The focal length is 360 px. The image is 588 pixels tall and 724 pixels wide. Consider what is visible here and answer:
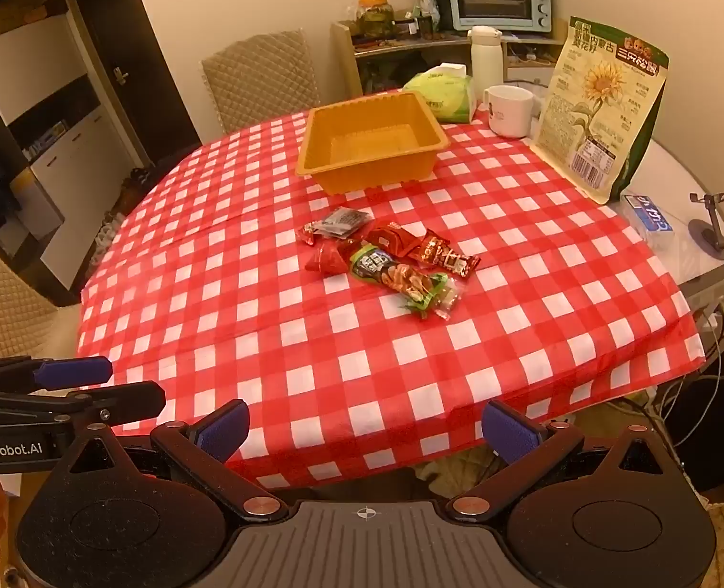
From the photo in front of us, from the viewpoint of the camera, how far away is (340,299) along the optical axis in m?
0.39

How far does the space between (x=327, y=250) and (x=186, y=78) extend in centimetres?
147.2

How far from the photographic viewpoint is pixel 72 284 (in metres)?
1.79

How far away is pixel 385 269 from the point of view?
0.38 meters

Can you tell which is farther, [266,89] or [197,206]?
[266,89]

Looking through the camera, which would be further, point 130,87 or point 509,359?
point 130,87

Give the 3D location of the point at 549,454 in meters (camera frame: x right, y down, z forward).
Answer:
(0.044, 0.037, 0.069)

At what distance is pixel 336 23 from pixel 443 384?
1461mm

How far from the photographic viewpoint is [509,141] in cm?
56.1

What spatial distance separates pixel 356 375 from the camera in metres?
0.33

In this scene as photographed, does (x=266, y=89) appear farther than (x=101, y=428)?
Yes

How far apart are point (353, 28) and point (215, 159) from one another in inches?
38.17

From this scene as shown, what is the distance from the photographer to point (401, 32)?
1.10m

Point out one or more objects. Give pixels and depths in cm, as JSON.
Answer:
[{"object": "white mug", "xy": [508, 111], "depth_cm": 52.5}, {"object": "padded chair", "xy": [261, 78], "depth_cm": 119.6}, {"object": "empty orange plastic tray", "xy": [371, 139], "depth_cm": 63.6}, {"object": "large sunflower-seed bag", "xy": [601, 106], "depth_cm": 37.1}, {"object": "red-and-white checked tablecloth", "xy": [271, 321], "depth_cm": 38.8}, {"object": "green tissue pack", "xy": [443, 92], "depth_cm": 59.5}]

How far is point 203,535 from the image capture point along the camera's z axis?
0.04 metres

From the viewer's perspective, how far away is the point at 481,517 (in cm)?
5.1

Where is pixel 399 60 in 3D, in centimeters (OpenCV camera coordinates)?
(16.4, -107.6, 138.0)

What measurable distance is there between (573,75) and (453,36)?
92.9 centimetres
